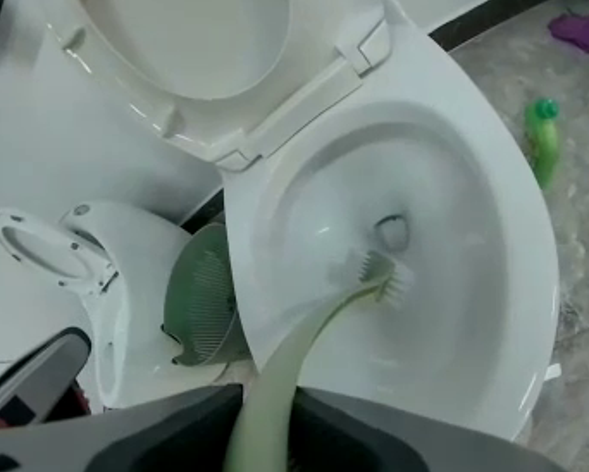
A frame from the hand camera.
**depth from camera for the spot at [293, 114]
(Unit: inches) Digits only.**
14

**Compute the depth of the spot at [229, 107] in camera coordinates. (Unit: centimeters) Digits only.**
34

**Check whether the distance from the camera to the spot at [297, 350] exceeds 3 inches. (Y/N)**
Y

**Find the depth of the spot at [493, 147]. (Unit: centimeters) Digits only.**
20

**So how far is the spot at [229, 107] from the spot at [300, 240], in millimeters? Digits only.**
234

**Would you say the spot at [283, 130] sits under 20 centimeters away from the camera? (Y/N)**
N

